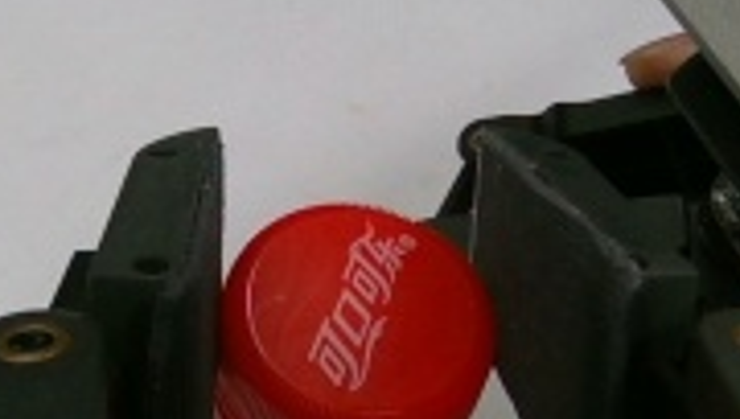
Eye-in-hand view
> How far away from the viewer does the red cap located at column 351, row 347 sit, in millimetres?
87mm
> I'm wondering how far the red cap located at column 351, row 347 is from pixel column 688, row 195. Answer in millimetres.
90mm
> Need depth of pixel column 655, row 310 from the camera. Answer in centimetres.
7.9cm
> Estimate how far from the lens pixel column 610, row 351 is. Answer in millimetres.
80mm
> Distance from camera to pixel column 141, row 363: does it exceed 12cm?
no
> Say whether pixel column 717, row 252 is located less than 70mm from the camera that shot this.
no
